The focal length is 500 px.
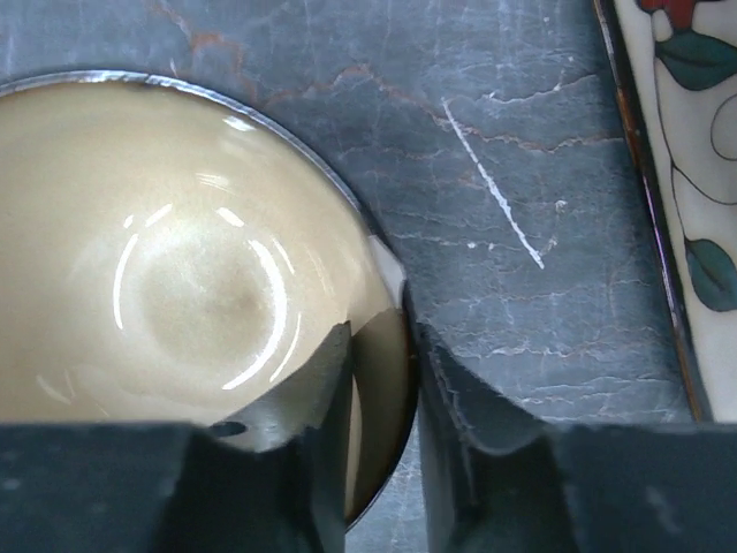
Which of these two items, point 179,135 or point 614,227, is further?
point 614,227

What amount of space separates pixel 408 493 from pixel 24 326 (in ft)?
0.488

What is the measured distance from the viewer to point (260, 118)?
164 millimetres

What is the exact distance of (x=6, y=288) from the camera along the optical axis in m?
0.157

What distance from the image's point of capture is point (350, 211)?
5.68 inches

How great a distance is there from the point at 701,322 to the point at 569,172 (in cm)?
6.8

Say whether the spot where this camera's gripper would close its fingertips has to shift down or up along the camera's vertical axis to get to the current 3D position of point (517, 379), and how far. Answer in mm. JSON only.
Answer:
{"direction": "down", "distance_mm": 22}

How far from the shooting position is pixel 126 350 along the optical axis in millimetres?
172

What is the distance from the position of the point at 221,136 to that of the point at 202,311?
0.198ft

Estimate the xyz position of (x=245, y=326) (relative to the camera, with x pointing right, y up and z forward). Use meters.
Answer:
(-0.041, -0.017, 0.171)

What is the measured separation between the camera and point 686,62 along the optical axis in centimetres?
15.0

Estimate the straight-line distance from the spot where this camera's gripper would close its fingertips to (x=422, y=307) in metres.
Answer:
0.036

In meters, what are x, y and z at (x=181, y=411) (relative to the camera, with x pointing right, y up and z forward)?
(-0.066, -0.048, 0.177)

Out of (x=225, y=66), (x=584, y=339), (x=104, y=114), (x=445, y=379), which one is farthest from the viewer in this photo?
(x=584, y=339)

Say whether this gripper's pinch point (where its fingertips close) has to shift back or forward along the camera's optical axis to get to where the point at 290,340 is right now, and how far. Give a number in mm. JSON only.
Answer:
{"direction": "forward", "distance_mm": 21}

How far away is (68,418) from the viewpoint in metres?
0.170

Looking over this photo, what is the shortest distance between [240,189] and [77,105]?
0.152ft

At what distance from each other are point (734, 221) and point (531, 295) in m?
0.072

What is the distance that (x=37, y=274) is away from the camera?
0.522 feet

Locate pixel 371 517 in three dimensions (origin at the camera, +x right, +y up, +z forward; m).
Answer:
(0.001, -0.098, 0.201)

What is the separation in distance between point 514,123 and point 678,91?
0.167ft

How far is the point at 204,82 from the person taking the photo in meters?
0.163

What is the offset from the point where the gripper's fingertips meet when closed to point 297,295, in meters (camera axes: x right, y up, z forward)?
(-0.028, 0.011, 0.015)

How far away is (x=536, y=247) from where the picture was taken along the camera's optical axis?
0.582 ft

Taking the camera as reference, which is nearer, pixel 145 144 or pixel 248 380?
pixel 145 144

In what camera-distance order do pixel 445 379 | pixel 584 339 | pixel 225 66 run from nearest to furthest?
pixel 445 379
pixel 225 66
pixel 584 339
